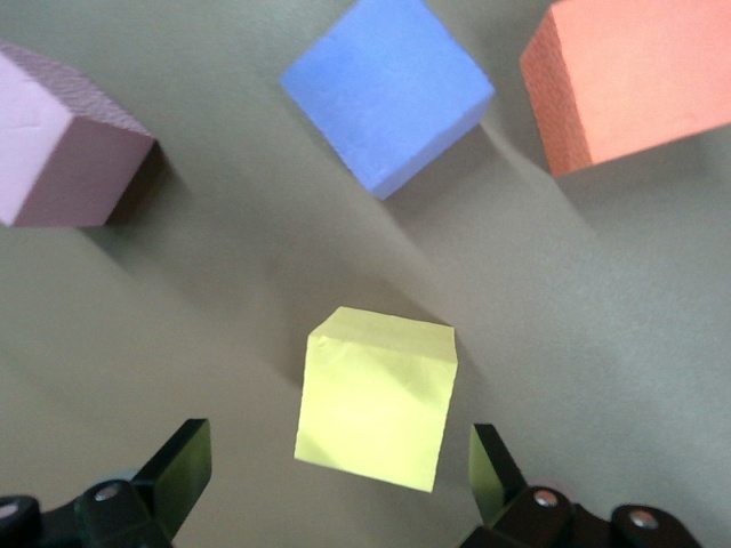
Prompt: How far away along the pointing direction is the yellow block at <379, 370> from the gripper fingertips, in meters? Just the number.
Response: 0.023

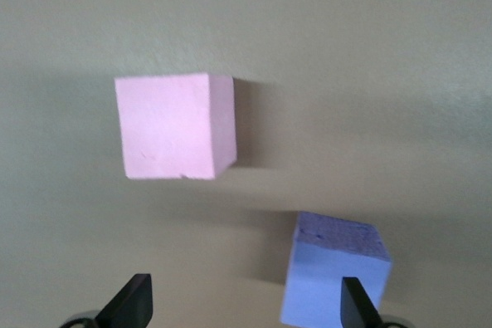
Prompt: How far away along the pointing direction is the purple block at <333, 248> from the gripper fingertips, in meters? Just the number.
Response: 0.038

